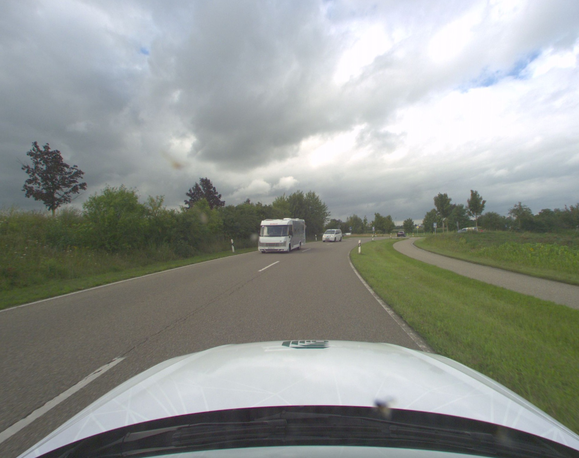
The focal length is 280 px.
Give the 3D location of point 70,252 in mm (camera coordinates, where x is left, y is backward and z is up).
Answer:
(8802, -11856, -924)

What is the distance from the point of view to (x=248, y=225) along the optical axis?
29.3 meters

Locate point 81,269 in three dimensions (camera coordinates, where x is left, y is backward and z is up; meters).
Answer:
(7.68, -10.88, -1.49)

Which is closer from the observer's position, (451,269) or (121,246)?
(451,269)

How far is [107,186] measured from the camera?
14561 mm

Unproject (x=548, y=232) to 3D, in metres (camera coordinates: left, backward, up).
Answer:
(-42.94, -45.35, -0.67)

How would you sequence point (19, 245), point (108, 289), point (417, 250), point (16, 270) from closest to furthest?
point (108, 289)
point (16, 270)
point (19, 245)
point (417, 250)

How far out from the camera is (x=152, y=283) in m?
8.62

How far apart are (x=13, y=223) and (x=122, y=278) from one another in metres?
5.98

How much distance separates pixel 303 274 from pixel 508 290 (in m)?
6.10

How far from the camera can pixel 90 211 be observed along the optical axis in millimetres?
14087

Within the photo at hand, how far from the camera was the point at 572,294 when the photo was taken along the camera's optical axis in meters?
6.85

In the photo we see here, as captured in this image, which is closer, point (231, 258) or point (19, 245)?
point (19, 245)

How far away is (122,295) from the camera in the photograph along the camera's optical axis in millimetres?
6965

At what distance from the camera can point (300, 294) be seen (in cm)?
704

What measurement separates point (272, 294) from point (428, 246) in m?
23.5

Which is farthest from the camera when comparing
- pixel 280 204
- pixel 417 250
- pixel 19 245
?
pixel 280 204

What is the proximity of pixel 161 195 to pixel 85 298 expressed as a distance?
11.8 m

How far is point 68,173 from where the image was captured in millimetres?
18101

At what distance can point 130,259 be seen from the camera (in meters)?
14.1

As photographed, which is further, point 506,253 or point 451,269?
point 506,253

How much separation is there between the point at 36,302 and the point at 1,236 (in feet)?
20.5

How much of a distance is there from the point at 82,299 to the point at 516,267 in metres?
14.7
